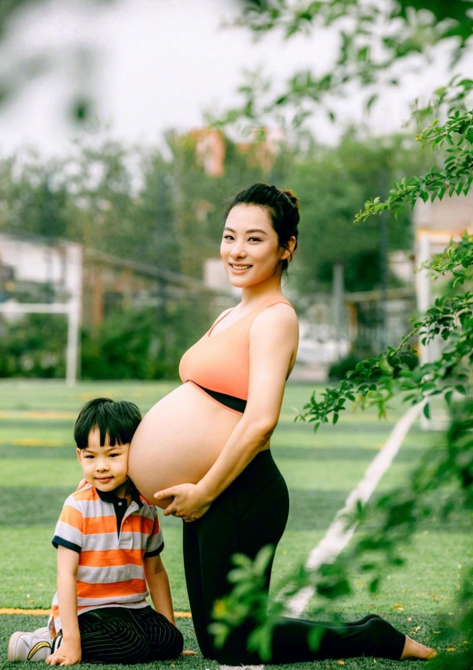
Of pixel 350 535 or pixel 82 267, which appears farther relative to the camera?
pixel 82 267

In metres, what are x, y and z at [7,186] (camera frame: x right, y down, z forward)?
(-0.44, -0.28, 1.69)

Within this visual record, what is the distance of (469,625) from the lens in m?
1.13

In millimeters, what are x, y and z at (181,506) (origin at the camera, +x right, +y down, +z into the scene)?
(-164, 512, 2635)

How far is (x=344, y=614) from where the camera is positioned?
3.74 metres

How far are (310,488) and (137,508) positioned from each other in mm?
4755

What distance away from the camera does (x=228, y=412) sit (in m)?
2.66

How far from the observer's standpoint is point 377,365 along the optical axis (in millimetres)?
2283

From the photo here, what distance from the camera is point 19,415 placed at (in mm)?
15016

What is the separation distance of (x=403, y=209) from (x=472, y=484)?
1476mm

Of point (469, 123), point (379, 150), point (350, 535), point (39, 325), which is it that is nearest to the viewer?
point (350, 535)

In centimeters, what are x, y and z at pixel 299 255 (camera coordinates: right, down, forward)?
(231, -291, 3222)

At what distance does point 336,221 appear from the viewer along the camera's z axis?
102ft

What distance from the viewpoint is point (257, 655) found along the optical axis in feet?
8.98

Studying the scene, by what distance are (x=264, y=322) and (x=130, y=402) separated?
67cm

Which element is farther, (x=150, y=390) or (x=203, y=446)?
(x=150, y=390)

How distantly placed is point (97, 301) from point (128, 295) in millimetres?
1160

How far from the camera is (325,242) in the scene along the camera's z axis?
1224 inches

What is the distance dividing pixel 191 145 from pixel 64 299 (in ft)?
87.7

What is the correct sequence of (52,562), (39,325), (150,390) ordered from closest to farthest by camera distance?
(52,562)
(150,390)
(39,325)

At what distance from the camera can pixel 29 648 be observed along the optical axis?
2932mm

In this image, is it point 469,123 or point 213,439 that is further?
point 213,439

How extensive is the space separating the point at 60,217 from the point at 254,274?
29.0 m
